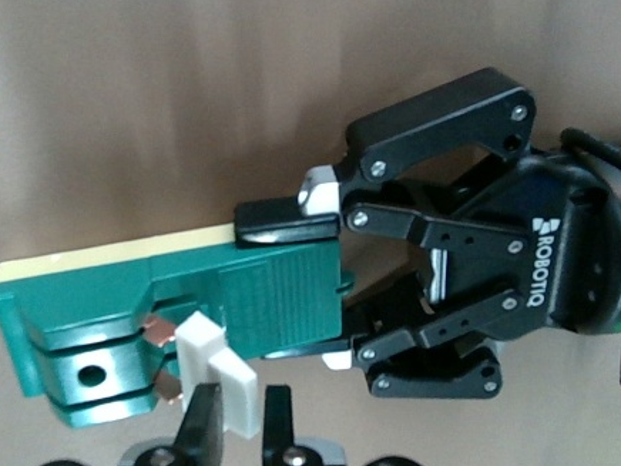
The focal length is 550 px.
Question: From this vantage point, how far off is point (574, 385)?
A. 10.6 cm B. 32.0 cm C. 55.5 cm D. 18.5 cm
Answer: B.

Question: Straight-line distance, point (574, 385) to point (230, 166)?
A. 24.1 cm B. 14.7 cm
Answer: A.

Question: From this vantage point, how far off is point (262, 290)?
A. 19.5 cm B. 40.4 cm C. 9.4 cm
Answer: A.

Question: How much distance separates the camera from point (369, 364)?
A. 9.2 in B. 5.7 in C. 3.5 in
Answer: A.

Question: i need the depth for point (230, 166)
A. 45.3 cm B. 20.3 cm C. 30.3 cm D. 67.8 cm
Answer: B.

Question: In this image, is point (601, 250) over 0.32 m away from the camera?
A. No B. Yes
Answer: A.

